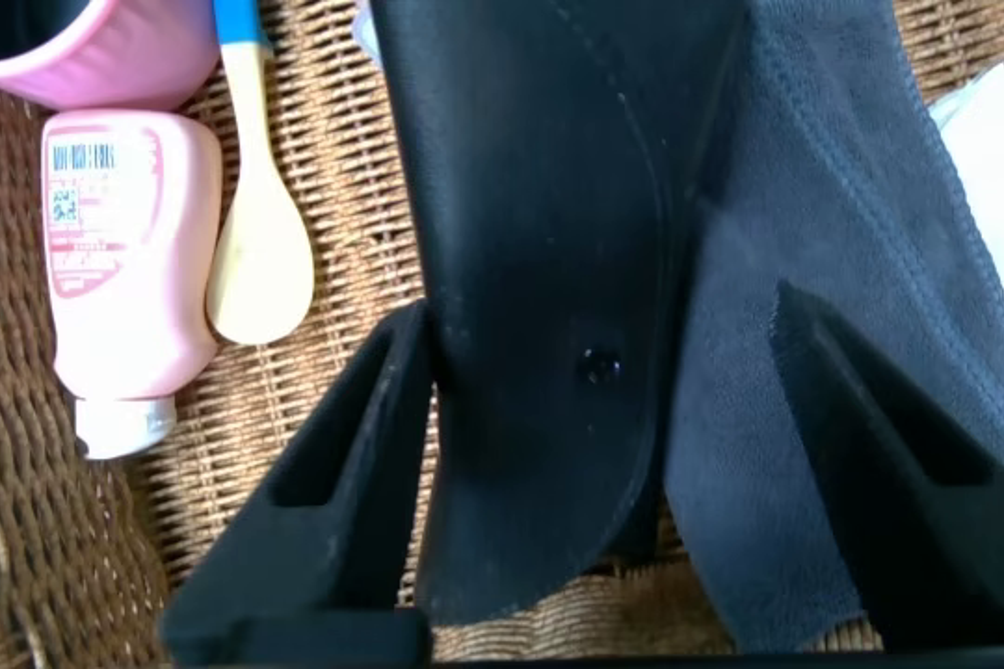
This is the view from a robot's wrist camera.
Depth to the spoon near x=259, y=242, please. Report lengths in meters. 0.208 m or so.
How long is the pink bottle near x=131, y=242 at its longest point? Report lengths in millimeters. It's about 105 mm long.
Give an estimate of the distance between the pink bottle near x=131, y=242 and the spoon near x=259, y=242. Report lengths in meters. That's roughly 0.037 m.
